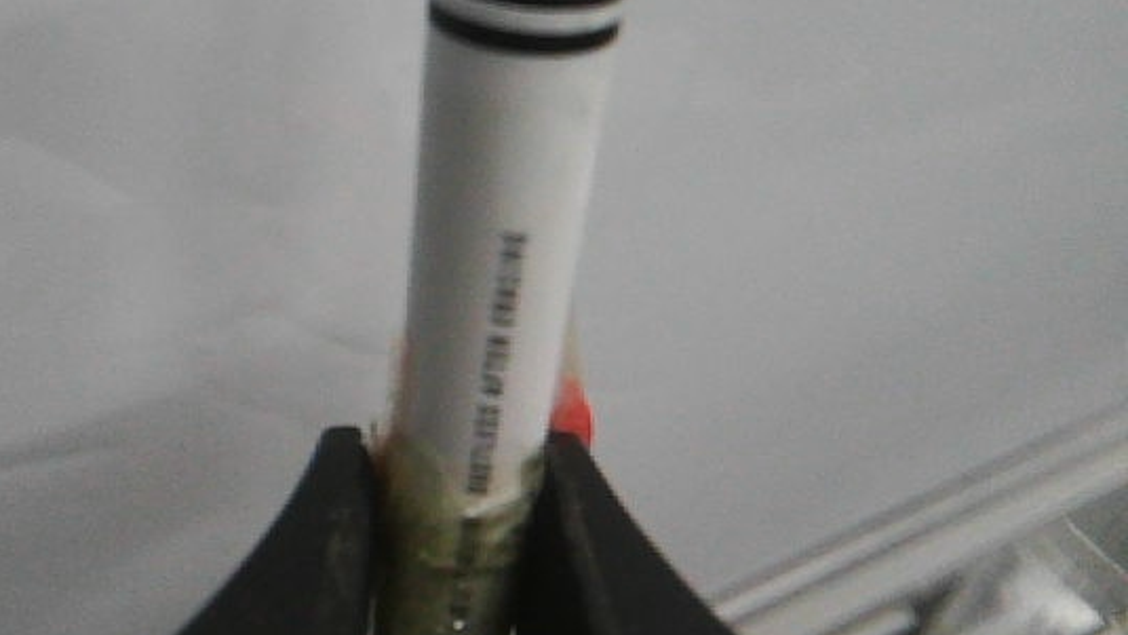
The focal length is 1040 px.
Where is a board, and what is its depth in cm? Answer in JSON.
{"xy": [55, 64], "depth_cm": 12.8}
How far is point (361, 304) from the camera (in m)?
0.176
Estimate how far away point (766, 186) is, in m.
0.207
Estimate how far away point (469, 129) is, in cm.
8.0
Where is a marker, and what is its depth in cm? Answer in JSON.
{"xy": [507, 214], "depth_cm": 8.2}
